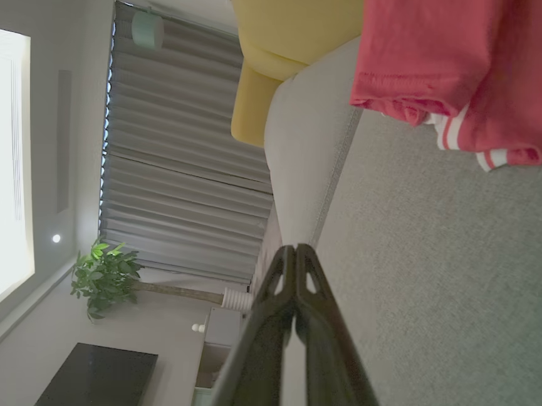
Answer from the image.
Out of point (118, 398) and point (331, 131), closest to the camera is point (331, 131).
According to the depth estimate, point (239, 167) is 146.1 inches from the camera.
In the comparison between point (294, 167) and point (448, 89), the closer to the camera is point (448, 89).
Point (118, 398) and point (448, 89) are 113.1 inches apart.
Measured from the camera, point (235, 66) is 133.4 inches away.
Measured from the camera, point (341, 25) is 27.7 inches away.
